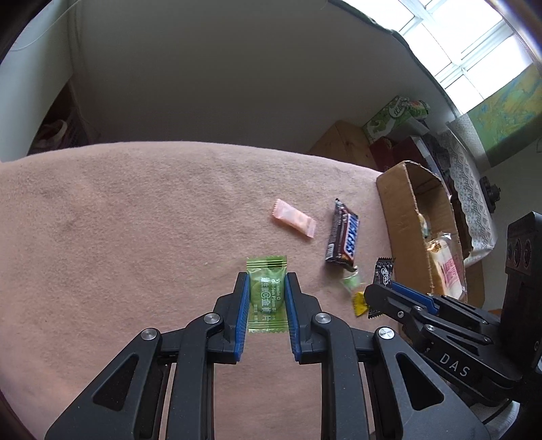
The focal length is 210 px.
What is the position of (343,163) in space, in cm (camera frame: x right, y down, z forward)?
(10.7, -8.7, 27.0)

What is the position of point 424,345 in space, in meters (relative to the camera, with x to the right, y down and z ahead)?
(0.085, 0.064, 0.074)

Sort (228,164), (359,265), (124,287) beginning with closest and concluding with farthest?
(124,287) → (228,164) → (359,265)

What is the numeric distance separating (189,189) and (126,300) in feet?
0.365

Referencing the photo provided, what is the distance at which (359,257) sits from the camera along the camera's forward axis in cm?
22.9

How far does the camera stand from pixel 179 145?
18.8 centimetres

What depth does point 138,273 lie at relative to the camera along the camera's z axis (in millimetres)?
141

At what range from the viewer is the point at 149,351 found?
0.055 meters

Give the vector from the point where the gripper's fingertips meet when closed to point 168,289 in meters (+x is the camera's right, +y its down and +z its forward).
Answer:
(-0.078, 0.016, 0.016)

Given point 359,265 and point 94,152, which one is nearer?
point 94,152

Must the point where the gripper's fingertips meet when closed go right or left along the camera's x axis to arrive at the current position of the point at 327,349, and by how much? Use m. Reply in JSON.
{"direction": "right", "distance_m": 0.022}

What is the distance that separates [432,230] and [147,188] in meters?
0.456

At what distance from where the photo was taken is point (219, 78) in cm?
48.5

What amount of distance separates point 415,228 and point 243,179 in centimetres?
21.3

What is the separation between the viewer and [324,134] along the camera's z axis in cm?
83.0

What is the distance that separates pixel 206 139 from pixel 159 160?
0.654 metres

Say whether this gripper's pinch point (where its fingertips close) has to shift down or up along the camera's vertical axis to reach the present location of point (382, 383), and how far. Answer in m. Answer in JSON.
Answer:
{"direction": "down", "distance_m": 0.019}

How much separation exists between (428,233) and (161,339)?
16.65 inches

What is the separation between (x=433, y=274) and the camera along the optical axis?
0.217 metres

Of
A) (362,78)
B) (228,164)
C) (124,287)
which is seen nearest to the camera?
(124,287)

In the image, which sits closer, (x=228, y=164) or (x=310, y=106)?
(x=228, y=164)

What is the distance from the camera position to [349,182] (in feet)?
0.853

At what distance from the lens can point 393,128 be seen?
0.647 m

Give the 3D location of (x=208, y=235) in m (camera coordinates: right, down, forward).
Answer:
(-0.050, 0.008, 0.173)

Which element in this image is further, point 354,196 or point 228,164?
point 354,196

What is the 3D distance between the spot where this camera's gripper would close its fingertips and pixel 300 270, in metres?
0.073

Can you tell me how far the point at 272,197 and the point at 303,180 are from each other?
4.6 cm
